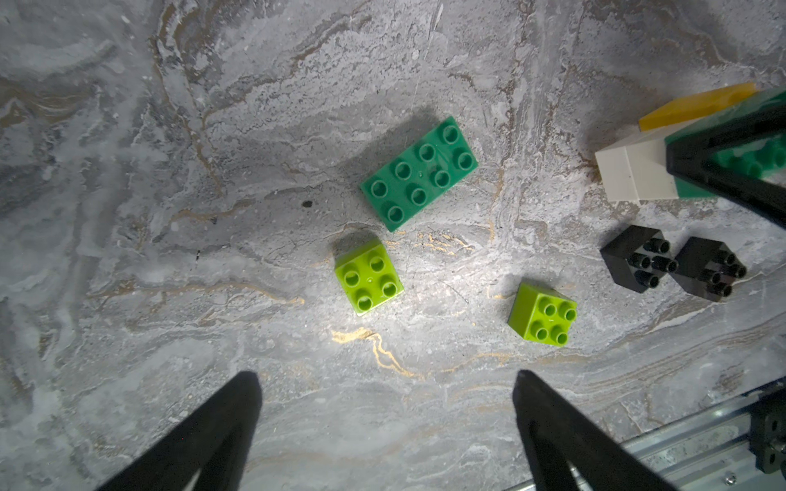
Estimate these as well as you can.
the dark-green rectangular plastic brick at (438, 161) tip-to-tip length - 6.0 centimetres.
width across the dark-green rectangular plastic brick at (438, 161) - 3.0 centimetres.
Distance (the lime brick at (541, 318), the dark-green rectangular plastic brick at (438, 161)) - 11.8 centimetres.
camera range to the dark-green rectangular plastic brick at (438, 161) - 15.1 centimetres.
